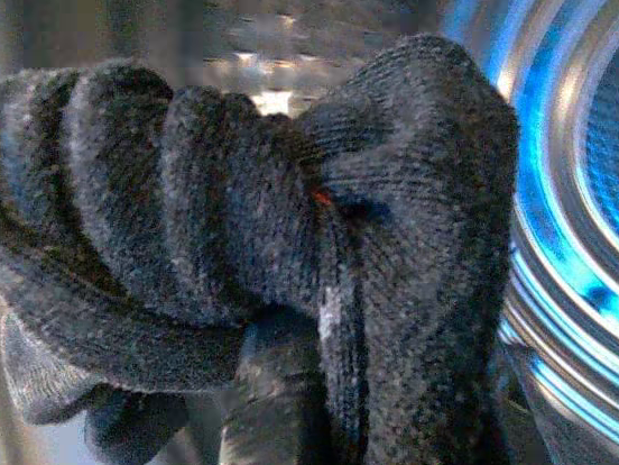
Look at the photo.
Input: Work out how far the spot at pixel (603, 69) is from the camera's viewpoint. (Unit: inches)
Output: 17.2 inches.
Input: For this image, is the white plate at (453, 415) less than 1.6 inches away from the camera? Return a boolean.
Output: Not in view.
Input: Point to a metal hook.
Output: Metal hook not found.
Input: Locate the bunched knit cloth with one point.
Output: (256, 252)
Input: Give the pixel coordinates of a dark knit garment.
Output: (289, 252)
